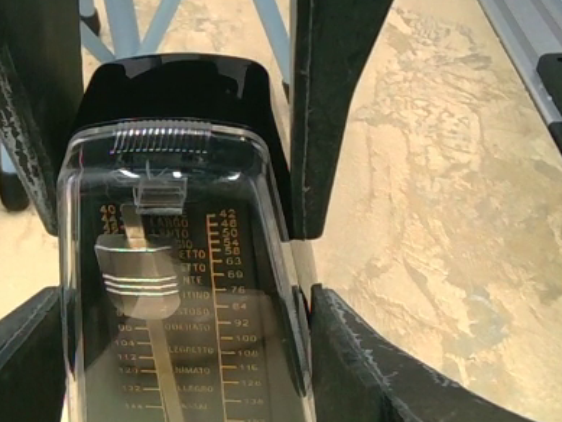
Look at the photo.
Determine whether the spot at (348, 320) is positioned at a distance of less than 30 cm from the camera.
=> yep
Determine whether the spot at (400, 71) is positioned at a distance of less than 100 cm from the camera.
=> yep
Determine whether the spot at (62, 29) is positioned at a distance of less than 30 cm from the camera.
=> yep
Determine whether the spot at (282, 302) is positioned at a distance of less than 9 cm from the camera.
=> nope
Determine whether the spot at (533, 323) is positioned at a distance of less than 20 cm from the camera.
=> nope
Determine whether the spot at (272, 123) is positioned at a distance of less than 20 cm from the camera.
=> yep
